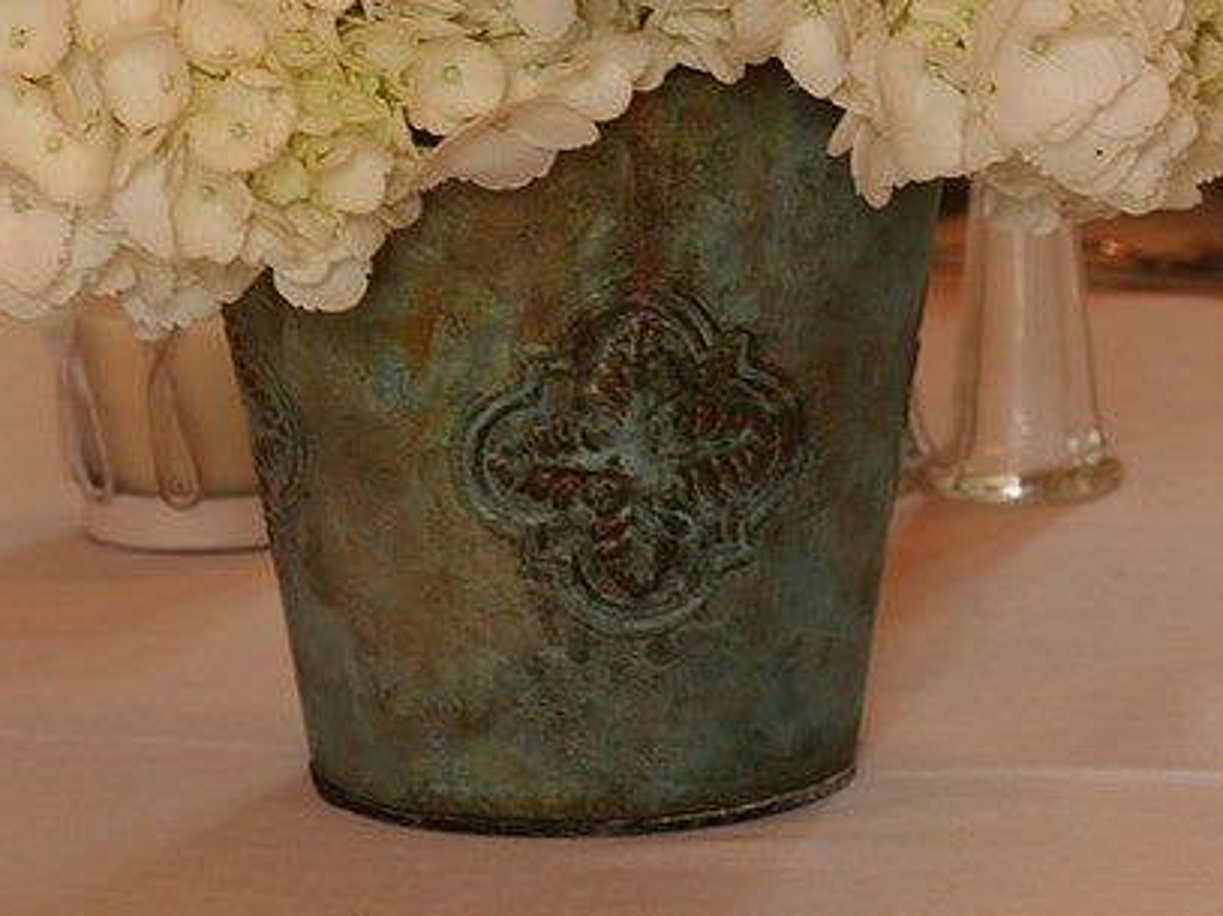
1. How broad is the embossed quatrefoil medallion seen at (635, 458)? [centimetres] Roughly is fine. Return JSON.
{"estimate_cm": 6}
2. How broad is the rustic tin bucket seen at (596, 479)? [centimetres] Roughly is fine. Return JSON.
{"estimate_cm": 14}
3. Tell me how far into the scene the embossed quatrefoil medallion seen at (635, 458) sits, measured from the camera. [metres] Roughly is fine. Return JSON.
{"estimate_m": 1.15}
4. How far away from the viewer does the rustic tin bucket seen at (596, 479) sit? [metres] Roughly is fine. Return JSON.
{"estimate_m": 1.15}
